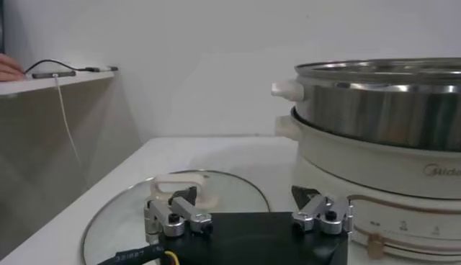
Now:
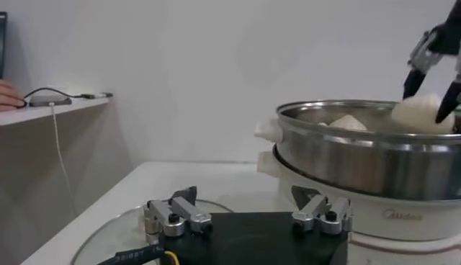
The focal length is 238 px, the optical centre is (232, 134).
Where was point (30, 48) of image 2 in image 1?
[30, 21]
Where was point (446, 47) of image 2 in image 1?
out of view
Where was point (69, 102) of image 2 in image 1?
[73, 74]
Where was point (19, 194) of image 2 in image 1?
[33, 174]
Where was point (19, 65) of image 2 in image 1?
[20, 41]
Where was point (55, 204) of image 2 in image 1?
[68, 182]
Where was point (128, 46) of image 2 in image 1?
[131, 15]
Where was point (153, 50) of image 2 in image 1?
[157, 18]
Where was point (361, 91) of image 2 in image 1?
[380, 55]
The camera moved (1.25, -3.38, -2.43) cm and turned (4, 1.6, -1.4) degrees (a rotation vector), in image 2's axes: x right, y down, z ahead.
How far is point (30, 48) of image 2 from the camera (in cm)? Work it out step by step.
Same point in image 1: (30, 21)
Lens distortion: small
Without the rotation = (30, 21) rotated by (-4, -1.6, 1.4) degrees = (27, 33)
Shift in y = 33 - 48 = -15 px
Pixels from centre = 33 - 134 = -101 px
Depth = (focal length * move down - pixels from centre * move ahead) / shift = (238 * (-3.38) - (-101) * (-2.43)) / (-15) = (-804.44 - 245.43) / (-15) = -1049.87 / (-15) = 70.0 cm
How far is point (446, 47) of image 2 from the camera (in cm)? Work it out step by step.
Same point in image 1: out of view, so can't triangulate
Depth by eye ~ 33.1 cm
